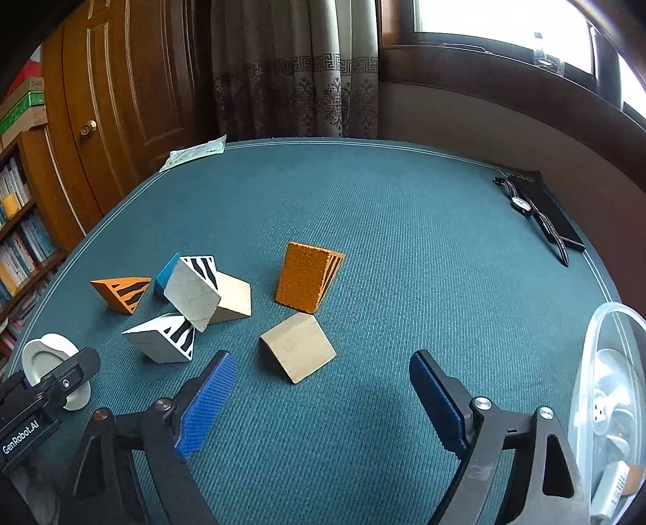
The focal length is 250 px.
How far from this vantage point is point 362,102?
52.1 centimetres

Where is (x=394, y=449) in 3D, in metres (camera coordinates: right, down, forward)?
(0.035, 0.082, 0.100)

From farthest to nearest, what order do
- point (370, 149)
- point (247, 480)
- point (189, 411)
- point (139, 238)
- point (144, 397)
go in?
point (370, 149) > point (139, 238) > point (144, 397) > point (247, 480) > point (189, 411)

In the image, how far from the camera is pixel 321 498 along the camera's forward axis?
0.085m

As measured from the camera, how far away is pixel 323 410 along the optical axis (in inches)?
4.61

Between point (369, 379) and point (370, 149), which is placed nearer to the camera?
point (369, 379)

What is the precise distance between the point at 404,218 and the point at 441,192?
0.286ft

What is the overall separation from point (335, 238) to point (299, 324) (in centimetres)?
9.9

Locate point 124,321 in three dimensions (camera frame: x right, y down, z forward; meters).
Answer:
(-0.168, 0.031, 0.157)

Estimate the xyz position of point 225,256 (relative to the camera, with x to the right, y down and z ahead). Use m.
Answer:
(-0.085, -0.024, 0.200)

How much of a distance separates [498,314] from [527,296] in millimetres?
44

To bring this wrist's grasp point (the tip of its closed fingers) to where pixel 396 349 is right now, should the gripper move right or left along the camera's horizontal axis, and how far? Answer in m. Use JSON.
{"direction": "right", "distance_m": 0.041}

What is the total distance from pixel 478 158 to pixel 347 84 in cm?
38.5

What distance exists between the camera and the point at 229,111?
675 millimetres

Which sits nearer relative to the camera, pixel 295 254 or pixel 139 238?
pixel 295 254

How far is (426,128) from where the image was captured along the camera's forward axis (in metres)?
0.477

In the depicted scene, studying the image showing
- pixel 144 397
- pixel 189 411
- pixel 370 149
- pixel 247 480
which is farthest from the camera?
pixel 370 149

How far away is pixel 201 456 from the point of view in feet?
0.320

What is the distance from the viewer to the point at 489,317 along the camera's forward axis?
0.146m

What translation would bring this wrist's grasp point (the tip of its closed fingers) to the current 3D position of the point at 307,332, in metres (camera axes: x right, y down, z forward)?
(-0.010, -0.010, 0.003)

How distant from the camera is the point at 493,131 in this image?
0.350 m

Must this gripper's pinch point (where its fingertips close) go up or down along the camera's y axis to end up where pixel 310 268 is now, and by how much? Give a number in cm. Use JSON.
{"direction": "up", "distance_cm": 4.6}

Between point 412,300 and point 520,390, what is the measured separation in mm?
98

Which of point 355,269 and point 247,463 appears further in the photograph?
point 355,269

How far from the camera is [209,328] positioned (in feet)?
0.505

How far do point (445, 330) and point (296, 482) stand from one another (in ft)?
0.404

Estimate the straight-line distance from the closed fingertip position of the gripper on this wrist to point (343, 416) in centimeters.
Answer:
3.6
